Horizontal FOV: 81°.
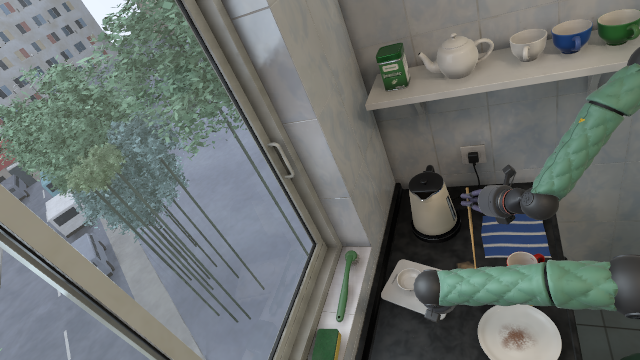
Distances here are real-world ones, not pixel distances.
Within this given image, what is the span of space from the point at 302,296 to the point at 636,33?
3.559ft

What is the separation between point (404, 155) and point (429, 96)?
1.474 feet

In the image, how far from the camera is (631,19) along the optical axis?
3.014 feet

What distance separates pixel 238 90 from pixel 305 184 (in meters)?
0.346

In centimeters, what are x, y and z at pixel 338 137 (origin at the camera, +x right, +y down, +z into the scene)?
(5.4, -12.5, 109.8)

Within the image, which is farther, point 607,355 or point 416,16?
point 607,355

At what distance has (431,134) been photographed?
4.578 ft

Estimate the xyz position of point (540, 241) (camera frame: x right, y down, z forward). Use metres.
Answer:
(0.713, 0.199, 1.211)

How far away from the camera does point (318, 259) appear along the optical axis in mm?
1253

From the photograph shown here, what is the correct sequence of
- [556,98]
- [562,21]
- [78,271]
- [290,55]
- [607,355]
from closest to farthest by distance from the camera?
[78,271] < [290,55] < [562,21] < [556,98] < [607,355]

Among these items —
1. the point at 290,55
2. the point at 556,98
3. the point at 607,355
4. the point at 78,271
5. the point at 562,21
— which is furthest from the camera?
the point at 607,355

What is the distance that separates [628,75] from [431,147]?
2.387 ft

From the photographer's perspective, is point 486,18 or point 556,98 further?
point 556,98

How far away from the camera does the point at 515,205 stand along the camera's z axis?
88.1 cm

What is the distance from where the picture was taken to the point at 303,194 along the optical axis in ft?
3.822

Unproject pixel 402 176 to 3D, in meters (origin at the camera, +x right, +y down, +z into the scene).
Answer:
(0.348, -0.015, 1.578)

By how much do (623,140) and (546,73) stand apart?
19.47 inches

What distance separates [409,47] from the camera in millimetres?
1199

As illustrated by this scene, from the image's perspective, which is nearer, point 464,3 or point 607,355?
point 464,3

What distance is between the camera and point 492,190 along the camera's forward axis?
0.951 metres

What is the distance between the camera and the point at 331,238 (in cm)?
127.9

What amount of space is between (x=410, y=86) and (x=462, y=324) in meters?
0.727

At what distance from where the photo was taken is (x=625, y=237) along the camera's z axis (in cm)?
145.1
